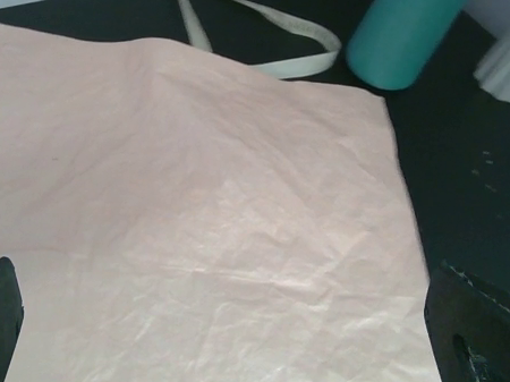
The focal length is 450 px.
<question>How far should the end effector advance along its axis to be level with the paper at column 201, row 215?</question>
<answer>27.1 centimeters</answer>
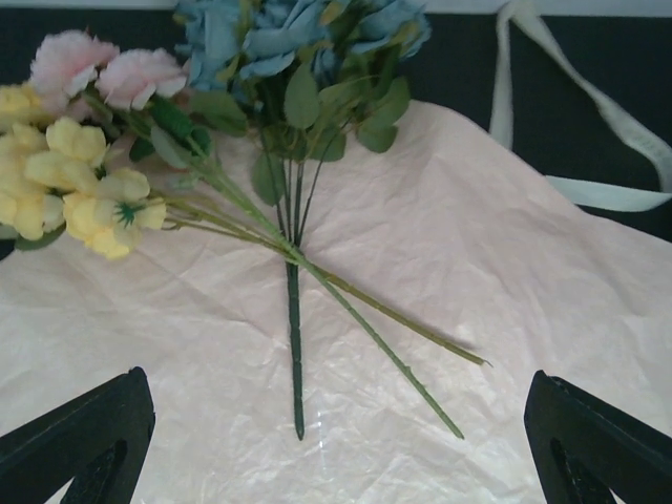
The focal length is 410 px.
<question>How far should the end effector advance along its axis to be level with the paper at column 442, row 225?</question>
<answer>26.8 centimeters</answer>
